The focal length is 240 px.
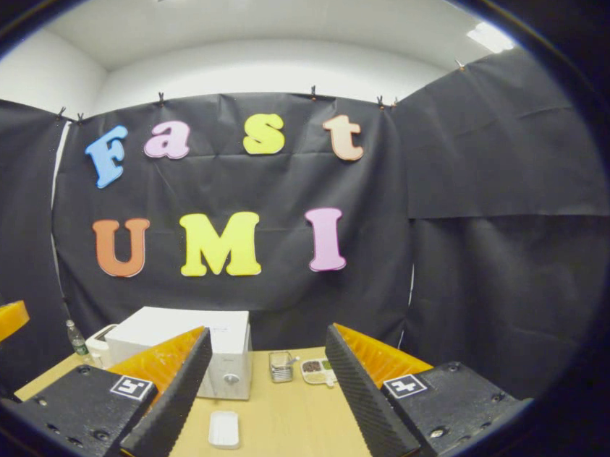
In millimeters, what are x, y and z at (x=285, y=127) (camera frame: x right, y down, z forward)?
(-72, -542, 1000)

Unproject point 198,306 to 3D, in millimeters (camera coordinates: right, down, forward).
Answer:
(-465, 401, 900)

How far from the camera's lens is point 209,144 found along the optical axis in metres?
0.926

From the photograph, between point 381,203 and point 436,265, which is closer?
point 436,265

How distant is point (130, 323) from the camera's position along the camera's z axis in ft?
1.701

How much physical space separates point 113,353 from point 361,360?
0.723 metres

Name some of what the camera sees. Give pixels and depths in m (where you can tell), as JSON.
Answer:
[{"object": "metal basket", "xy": [281, 366], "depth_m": 0.650}, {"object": "small white food tray", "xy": [223, 429]}, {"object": "microwave oven", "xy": [231, 353], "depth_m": 0.469}, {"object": "plastic bottle", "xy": [77, 340]}]

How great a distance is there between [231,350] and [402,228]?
3.107 feet

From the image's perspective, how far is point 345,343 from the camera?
0.112 meters

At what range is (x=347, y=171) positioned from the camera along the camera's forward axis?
3.422ft

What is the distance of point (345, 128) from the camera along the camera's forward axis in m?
1.039

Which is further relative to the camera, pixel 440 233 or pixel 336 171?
pixel 336 171

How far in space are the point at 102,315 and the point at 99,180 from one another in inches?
31.47

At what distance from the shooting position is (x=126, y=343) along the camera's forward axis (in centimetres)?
41.5

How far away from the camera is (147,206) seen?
852mm

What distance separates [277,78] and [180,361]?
1377mm

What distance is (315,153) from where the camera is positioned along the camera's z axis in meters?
1.015
